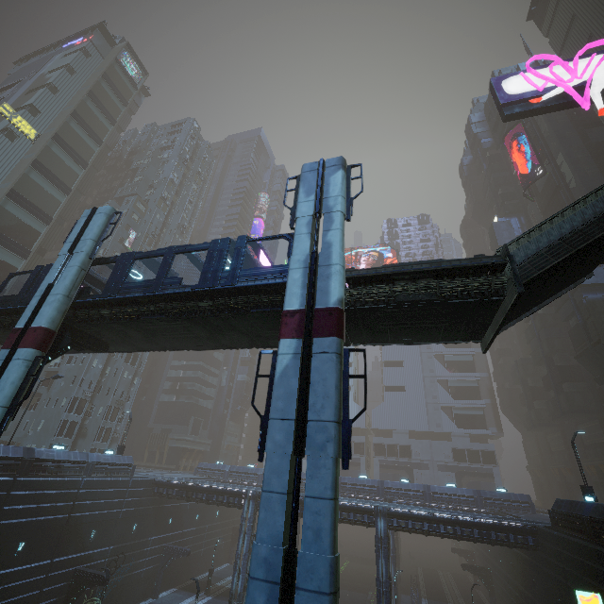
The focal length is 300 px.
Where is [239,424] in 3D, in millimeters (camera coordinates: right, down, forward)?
(-16443, 32021, 79125)

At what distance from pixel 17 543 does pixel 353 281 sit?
33337 millimetres

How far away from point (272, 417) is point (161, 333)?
1020cm

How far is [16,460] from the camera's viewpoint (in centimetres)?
2422

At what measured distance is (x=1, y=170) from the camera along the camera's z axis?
132ft

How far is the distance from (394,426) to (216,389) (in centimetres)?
4338

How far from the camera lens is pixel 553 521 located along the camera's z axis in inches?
918

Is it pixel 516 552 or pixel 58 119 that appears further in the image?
pixel 58 119

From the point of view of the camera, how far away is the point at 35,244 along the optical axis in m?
41.2

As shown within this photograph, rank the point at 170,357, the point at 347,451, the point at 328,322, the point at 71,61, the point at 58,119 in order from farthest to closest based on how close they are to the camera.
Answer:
the point at 170,357 > the point at 71,61 > the point at 58,119 > the point at 328,322 > the point at 347,451

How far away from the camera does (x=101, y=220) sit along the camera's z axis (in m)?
17.6

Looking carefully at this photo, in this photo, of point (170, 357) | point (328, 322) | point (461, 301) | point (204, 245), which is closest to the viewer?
point (328, 322)

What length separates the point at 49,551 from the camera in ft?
84.1

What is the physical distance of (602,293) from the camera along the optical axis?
3600 cm

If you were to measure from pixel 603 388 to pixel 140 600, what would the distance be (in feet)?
202

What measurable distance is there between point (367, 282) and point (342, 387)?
448 cm

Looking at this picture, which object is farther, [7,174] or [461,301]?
[7,174]

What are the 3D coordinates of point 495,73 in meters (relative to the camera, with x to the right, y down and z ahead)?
(41.94, -49.49, 65.31)

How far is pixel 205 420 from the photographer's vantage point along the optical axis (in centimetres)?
7106

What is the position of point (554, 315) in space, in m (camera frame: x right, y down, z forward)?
(39.03, 2.12, 46.69)

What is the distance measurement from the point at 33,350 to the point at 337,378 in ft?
46.4

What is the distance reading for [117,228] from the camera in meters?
52.8

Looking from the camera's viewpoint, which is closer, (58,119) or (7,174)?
(7,174)
